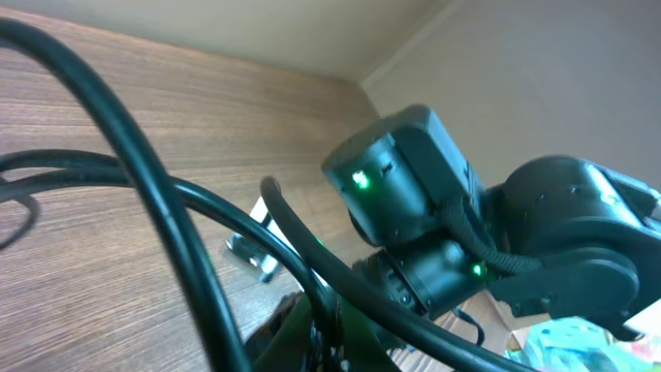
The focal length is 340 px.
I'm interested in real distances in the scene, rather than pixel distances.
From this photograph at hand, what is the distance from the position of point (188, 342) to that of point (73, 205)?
17.6 cm

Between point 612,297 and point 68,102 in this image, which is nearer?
point 612,297

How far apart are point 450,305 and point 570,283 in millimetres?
66

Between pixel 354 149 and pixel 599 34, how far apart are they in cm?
80.4

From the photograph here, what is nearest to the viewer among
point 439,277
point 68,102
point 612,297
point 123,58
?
point 612,297

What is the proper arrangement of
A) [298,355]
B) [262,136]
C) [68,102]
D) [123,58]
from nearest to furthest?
1. [298,355]
2. [68,102]
3. [123,58]
4. [262,136]

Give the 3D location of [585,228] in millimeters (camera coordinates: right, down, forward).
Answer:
(115, 19, 150)

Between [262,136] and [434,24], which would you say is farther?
[434,24]

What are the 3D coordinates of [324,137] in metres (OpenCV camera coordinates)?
(-0.014, -0.103, 0.710)

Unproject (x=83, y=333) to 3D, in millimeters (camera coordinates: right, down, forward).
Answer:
(-210, 124, 280)

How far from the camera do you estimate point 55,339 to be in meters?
0.267

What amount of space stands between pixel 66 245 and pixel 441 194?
0.330 metres

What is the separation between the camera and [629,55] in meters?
0.667

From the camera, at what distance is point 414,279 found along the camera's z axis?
0.197m

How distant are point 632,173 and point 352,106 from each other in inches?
24.67

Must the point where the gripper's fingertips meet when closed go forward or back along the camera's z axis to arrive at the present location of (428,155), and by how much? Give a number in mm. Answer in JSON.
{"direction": "forward", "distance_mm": 75}

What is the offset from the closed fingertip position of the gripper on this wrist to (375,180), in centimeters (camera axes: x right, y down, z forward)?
(2.4, -3.7, 8.1)

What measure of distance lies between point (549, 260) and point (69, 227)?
1.253ft

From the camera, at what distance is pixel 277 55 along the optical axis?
2.312 feet

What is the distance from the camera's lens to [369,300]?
0.271 feet

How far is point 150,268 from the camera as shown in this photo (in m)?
0.342

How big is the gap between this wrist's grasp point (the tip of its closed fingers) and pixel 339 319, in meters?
0.019

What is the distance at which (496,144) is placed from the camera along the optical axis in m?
0.825

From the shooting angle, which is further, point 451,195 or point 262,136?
point 262,136

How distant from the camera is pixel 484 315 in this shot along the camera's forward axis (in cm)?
79.8

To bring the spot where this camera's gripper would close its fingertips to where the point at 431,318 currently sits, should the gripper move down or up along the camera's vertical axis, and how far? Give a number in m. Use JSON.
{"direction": "down", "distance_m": 0.047}

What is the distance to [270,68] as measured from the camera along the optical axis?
70.2cm
